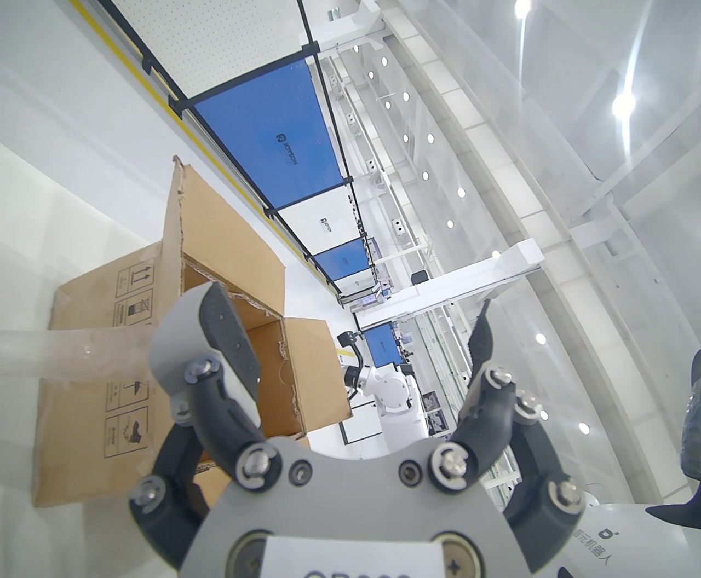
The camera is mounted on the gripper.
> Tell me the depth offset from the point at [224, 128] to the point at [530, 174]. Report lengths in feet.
7.7
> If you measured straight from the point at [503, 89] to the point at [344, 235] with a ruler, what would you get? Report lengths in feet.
12.5
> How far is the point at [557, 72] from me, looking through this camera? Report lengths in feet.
11.0
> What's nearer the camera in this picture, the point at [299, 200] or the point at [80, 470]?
point at [80, 470]
